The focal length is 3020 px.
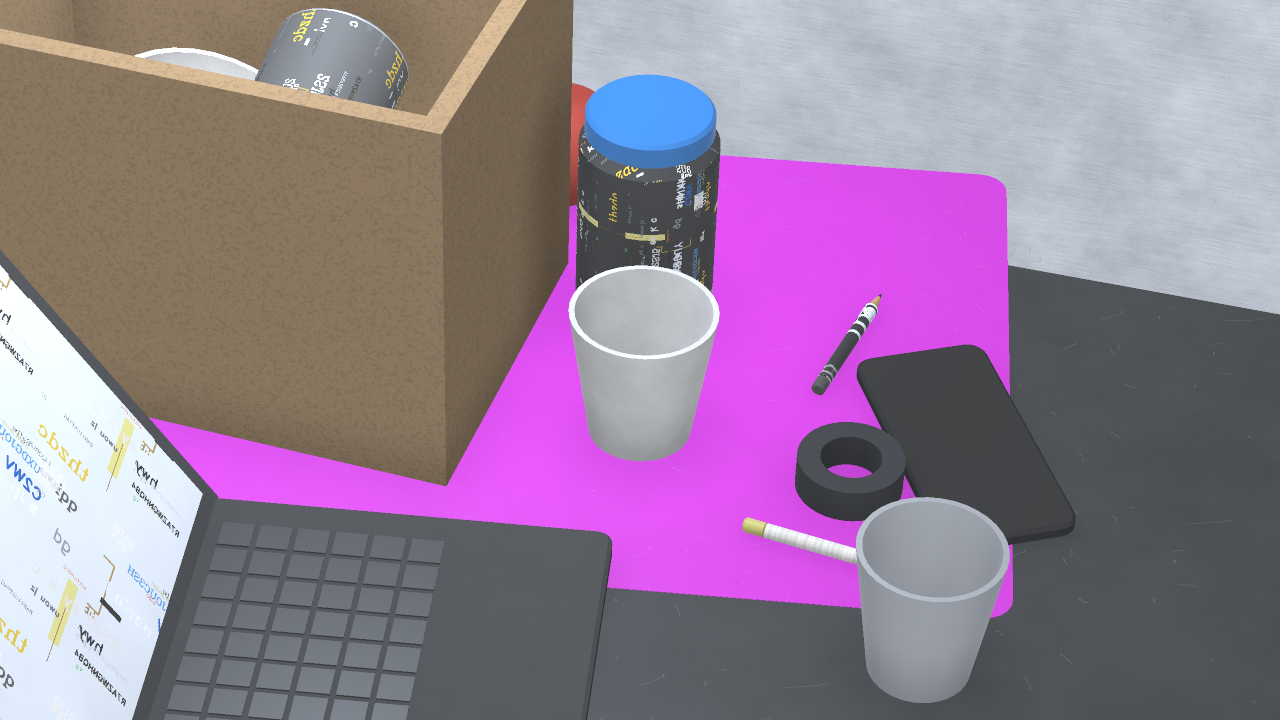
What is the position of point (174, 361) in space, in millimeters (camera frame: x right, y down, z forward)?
(-239, 1, 1554)

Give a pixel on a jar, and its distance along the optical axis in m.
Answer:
(648, 178), 1.566 m

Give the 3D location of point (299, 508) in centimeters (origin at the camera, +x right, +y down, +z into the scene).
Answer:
(-17.1, 7.4, 151.5)

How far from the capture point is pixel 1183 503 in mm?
1557

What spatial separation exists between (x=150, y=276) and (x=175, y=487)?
0.365 feet

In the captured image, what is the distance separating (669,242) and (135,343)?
0.28m

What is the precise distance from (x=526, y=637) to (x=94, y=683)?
8.20 inches

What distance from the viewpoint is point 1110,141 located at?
81.38 inches

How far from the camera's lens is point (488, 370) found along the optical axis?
1581 mm

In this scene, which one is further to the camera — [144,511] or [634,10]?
[634,10]

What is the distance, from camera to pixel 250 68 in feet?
5.38

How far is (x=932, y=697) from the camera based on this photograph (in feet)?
4.72

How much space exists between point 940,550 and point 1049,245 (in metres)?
0.72

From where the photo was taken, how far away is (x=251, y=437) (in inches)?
61.83

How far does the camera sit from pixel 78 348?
1.46 metres

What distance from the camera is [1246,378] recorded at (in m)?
1.64

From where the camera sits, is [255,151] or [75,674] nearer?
[75,674]

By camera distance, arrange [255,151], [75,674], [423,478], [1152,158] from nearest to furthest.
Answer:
[75,674] < [255,151] < [423,478] < [1152,158]
